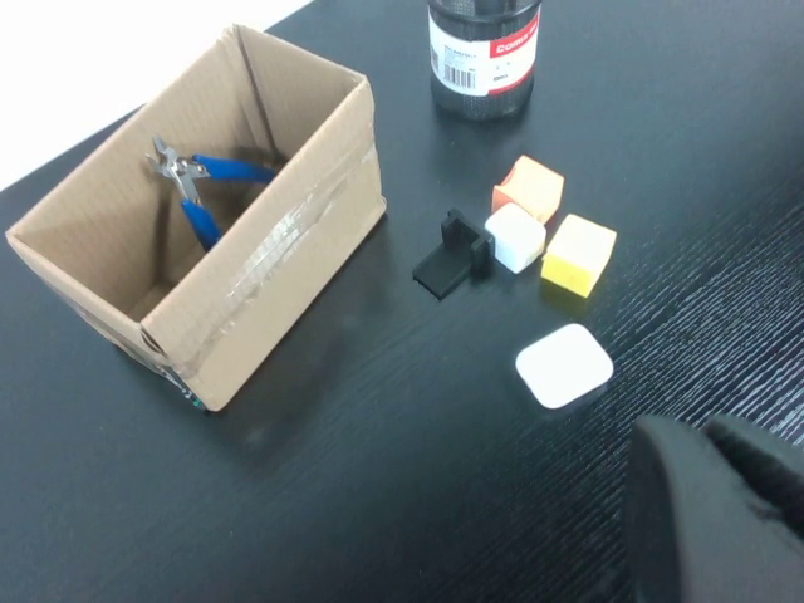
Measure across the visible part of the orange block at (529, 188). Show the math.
Actual size ~ 4.0 cm
Edges: (502, 183), (560, 195)
Apparent size = sqrt((560 - 502)**2 + (195 - 183)**2) = 59 px
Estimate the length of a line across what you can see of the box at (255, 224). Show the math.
Actual size ~ 16.1 cm
Edges: (130, 119), (326, 283)
Apparent size = sqrt((326 - 130)**2 + (283 - 119)**2) = 256 px
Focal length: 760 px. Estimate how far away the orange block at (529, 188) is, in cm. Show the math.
Distance from the camera = focal length * actual size / apparent size = 760 * 4.0 / 59 = 51.5 cm
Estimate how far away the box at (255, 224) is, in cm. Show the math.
Distance from the camera = focal length * actual size / apparent size = 760 * 16.1 / 256 = 47.8 cm
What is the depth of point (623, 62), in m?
0.612
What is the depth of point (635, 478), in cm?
9.6
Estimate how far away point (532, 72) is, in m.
0.586
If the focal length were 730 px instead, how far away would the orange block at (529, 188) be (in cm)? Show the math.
Distance from the camera = focal length * actual size / apparent size = 730 * 4.0 / 59 = 49.5 cm
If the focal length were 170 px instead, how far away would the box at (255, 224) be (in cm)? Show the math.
Distance from the camera = focal length * actual size / apparent size = 170 * 16.1 / 256 = 10.7 cm
